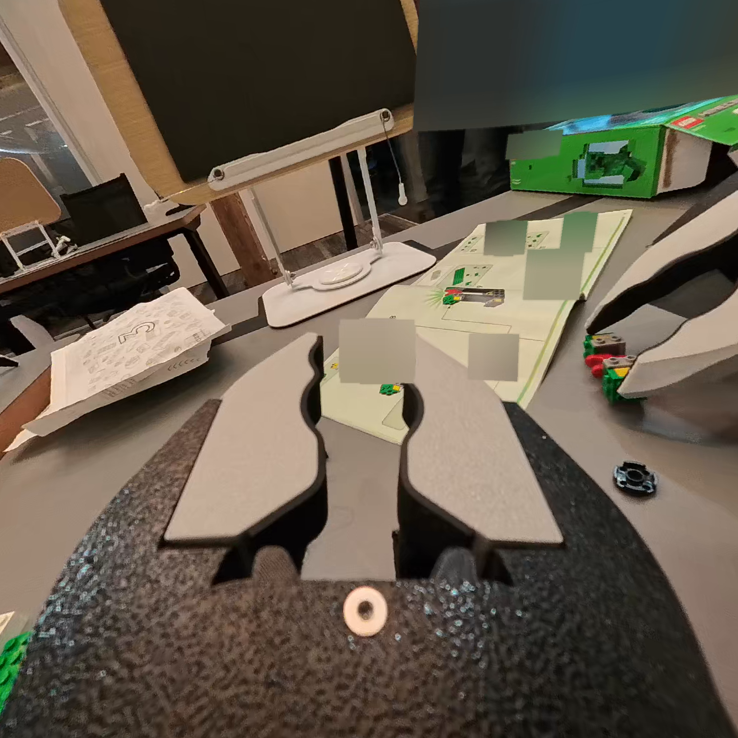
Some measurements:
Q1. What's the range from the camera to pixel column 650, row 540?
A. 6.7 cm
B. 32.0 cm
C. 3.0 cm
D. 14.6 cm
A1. D

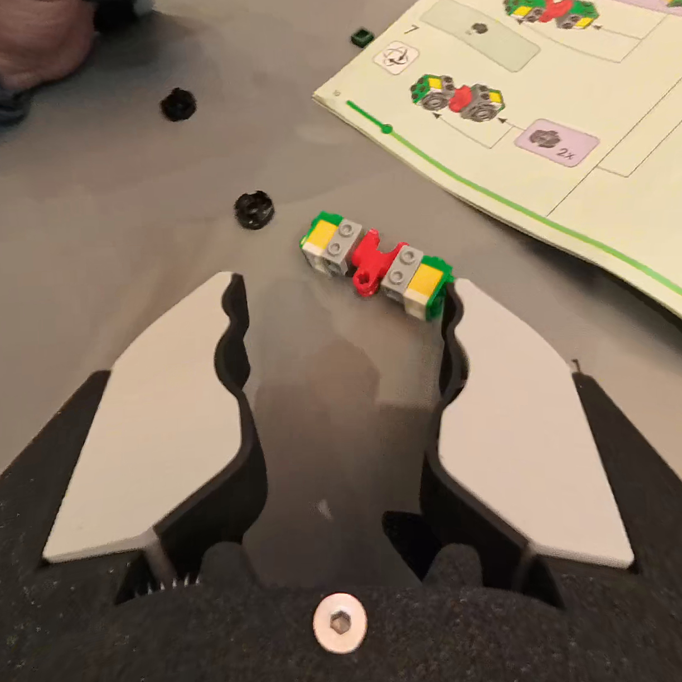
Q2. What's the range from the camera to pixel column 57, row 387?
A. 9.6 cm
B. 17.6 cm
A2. B

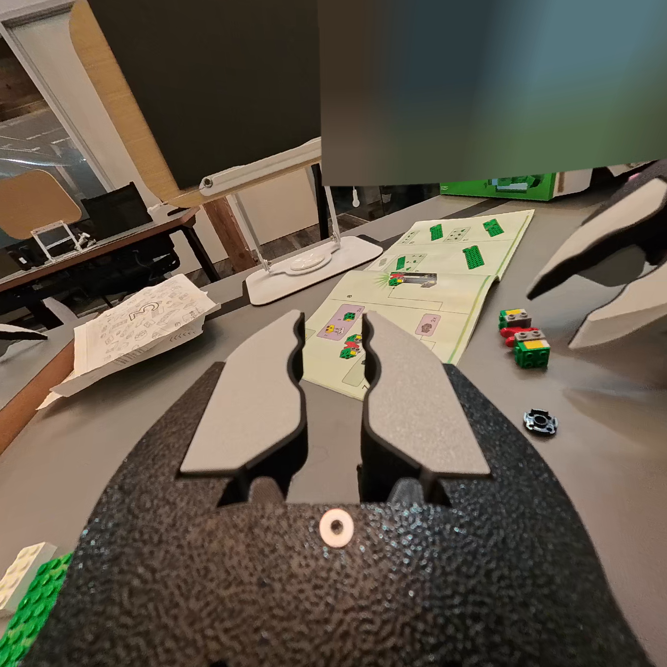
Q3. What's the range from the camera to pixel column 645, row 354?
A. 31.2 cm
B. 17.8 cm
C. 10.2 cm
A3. B

